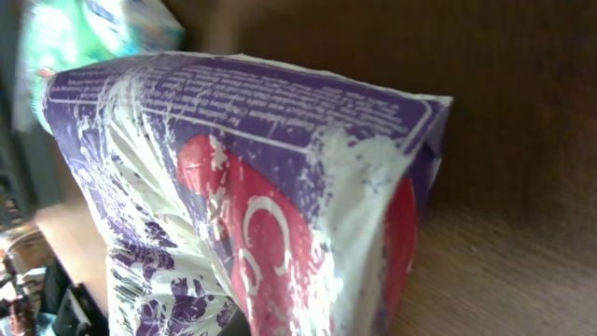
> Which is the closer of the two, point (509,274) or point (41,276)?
point (509,274)
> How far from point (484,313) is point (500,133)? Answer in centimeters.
5.4
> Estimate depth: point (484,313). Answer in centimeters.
8.8
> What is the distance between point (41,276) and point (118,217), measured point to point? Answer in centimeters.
246.7
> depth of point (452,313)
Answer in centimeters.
9.5
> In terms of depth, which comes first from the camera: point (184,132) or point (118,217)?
point (184,132)
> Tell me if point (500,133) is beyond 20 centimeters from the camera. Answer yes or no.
no
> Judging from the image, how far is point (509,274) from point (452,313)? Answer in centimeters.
2.3
